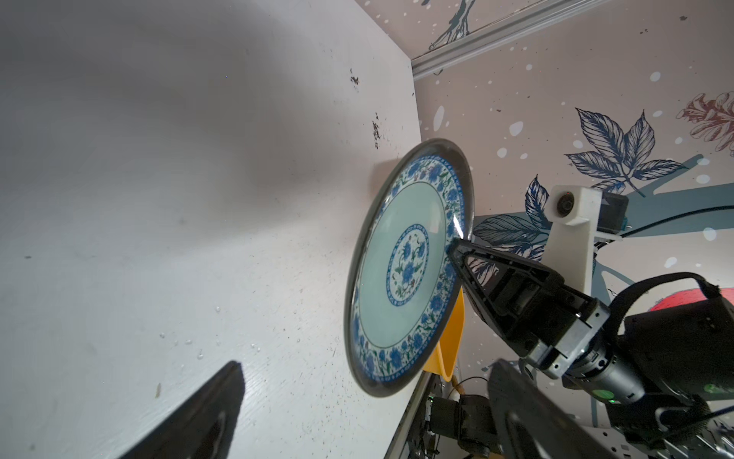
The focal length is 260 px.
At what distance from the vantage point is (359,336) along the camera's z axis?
5.30 inches

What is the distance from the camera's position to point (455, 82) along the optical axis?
718 millimetres

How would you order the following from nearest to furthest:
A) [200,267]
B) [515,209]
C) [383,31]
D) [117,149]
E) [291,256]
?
[117,149]
[200,267]
[291,256]
[383,31]
[515,209]

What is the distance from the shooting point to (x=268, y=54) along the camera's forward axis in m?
0.277

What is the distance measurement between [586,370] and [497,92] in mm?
647

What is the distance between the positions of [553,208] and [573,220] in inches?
1.05

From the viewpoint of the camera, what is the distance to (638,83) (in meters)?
0.536

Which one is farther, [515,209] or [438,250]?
[515,209]

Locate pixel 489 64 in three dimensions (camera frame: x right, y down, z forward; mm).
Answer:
(324, -388, 671)

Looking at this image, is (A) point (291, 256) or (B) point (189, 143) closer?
(B) point (189, 143)

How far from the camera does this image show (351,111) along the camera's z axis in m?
0.415

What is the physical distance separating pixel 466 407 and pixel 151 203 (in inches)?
23.48

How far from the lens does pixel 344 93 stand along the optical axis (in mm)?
400

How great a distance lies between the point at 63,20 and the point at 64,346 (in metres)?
0.171

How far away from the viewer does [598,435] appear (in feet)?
2.155

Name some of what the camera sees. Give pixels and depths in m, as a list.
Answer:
- plate (410, 269): 0.180 m

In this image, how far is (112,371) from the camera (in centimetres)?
15.2

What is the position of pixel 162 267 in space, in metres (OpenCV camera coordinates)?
(-0.140, 0.028, 0.177)
